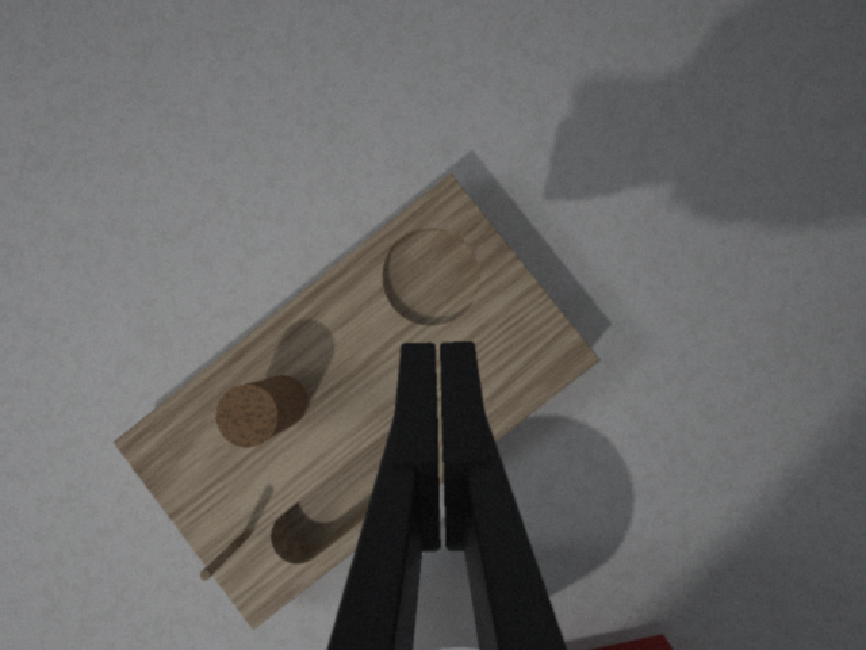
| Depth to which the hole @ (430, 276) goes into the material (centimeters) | 0.6 cm |
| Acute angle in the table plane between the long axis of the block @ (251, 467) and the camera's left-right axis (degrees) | 38 deg |
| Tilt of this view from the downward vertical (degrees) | 2 deg |
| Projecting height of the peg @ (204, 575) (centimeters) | 3.7 cm |
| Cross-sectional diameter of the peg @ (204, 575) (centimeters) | 0.4 cm |
